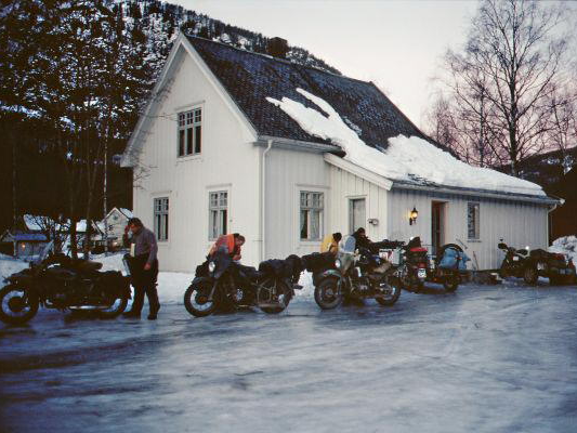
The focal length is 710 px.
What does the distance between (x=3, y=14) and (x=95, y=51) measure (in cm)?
1420

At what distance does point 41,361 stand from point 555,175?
2525 inches

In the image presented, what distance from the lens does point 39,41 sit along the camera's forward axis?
10.5m

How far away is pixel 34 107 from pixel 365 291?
7405 millimetres

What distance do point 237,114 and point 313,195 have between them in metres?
3.56

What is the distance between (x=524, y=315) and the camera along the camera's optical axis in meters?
13.0

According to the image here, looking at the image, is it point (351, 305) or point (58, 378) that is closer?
point (58, 378)

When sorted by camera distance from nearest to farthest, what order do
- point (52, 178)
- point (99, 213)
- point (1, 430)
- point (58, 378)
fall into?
point (1, 430), point (58, 378), point (52, 178), point (99, 213)

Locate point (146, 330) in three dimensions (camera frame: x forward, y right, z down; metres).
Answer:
(10.62, -2.12, 1.71)

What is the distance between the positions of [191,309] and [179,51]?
14039mm

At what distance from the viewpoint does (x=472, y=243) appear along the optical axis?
25.3 meters

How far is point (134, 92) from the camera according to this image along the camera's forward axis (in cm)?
2467

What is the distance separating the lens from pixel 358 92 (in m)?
29.6

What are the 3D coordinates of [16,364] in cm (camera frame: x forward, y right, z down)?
(775, -296, 161)

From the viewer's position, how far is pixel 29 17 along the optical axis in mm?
9836

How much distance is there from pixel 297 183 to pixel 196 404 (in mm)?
16160

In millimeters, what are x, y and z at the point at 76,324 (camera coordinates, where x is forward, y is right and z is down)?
(11403, -3405, 1729)

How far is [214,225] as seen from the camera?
22.6m

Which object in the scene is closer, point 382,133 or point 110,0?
point 110,0

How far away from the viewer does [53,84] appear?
12.9 meters

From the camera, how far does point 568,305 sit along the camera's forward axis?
14.9 metres

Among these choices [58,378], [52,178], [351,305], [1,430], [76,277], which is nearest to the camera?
[1,430]

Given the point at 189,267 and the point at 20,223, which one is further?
the point at 20,223
